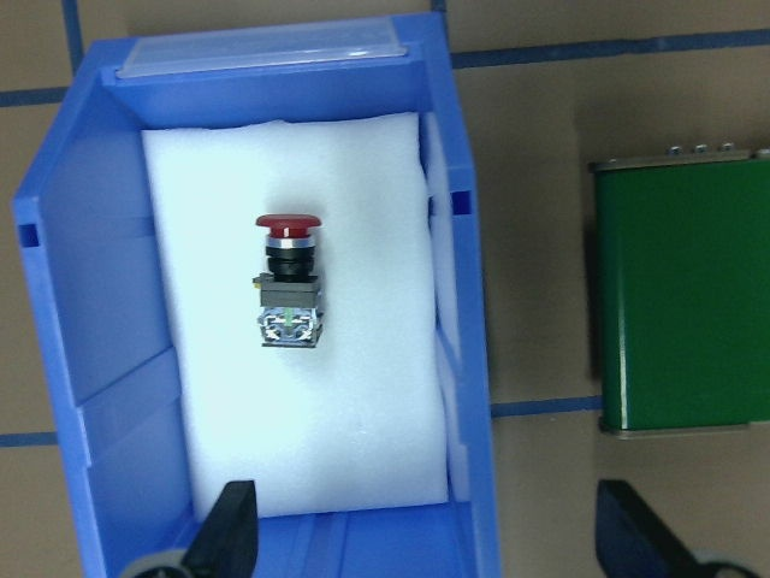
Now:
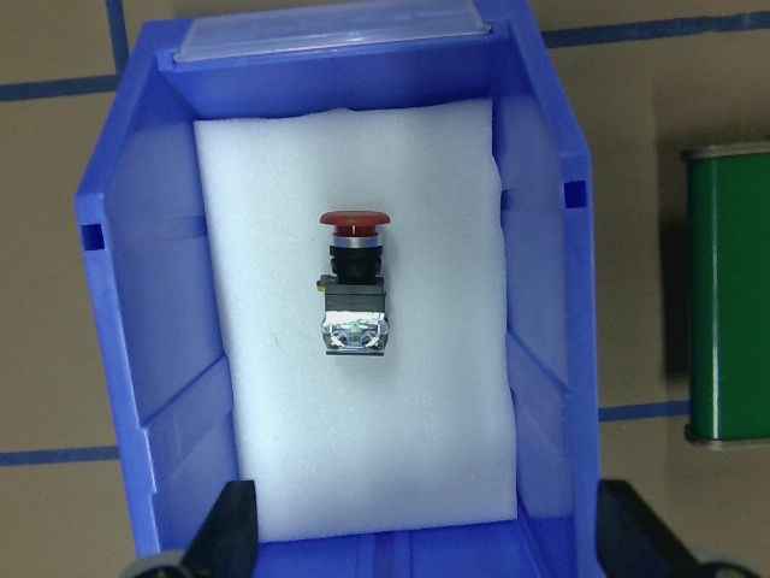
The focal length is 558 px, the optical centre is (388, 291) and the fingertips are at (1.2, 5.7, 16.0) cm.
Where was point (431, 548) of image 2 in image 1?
[366, 529]
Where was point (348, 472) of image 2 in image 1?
[289, 456]
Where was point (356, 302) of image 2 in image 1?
[289, 299]
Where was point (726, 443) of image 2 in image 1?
[632, 433]
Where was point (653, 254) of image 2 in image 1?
[575, 259]
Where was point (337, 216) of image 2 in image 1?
[271, 219]
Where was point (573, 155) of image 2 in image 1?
[458, 169]
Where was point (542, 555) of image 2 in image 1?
[463, 536]
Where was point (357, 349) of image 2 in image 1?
[291, 342]
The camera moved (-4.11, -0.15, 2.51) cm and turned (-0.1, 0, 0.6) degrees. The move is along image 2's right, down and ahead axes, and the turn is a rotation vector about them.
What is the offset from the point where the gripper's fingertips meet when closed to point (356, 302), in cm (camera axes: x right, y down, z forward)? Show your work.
Same point in image 1: (289, 299)
Lens distortion: small
With the camera's turn undone = (289, 299) rotated by (0.1, 0, -0.6) degrees = (289, 299)
Shift in x = 289 - 356 = -67 px
Pixels from centre = 289 - 388 = -99 px
Depth = (focal length * move right - pixels from centre * move ahead) / shift = (558 * (-4.11) - (-99) * 2.51) / (-67) = (-2293.38 - (-248.49)) / (-67) = -2044.89 / (-67) = 30.5 cm
Right of the camera = (x - centre x) * depth / focal length = (356 - 388) * 30.5 / 558 = -1.7 cm
Down from the camera = (y - centre y) * depth / focal length = (302 - 291) * 30.5 / 558 = 0.6 cm
From the fingertips = (right, down, depth) - fingertips = (-1.7, 0.6, 30.5) - (1.2, 5.7, 16.0) = (-2.9, -5.1, 14.5) cm
Between the fingers? no
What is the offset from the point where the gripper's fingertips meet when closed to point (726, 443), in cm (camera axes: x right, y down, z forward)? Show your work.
Same point in image 1: (632, 433)
Lens distortion: small
With the camera's turn undone = (632, 433) rotated by (0.1, 0, -0.6) degrees = (633, 429)
Shift in x = 633 - 726 = -93 px
Pixels from centre = 633 - 388 = 245 px
Depth = (focal length * move right - pixels from centre * move ahead) / shift = (558 * (-4.11) - 245 * 2.51) / (-93) = (-2293.38 - 614.95) / (-93) = -2908.33 / (-93) = 31.3 cm
Right of the camera = (x - centre x) * depth / focal length = (726 - 388) * 31.3 / 558 = 19.0 cm
Down from the camera = (y - centre y) * depth / focal length = (443 - 291) * 31.3 / 558 = 8.5 cm
From the fingertips = (right, down, depth) - fingertips = (19.0, 8.5, 31.3) - (1.2, 5.7, 16.0) = (17.8, 2.8, 15.3) cm
Between the fingers? no
